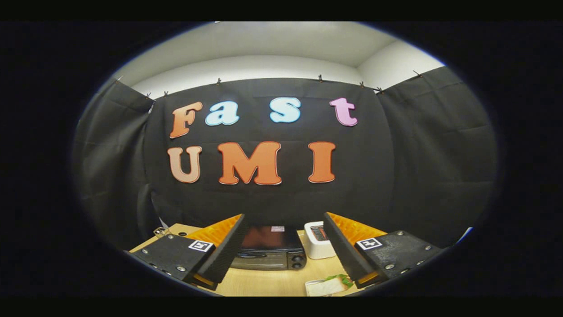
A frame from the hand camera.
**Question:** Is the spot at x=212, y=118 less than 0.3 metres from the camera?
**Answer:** Nope

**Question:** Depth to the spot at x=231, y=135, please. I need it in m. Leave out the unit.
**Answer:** 0.726

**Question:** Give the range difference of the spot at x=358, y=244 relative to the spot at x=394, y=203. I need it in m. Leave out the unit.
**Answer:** -0.627

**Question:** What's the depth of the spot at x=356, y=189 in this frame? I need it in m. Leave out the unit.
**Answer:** 0.731

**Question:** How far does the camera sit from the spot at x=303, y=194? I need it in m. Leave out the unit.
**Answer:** 0.717

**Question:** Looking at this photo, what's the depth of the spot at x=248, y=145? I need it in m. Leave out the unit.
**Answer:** 0.722

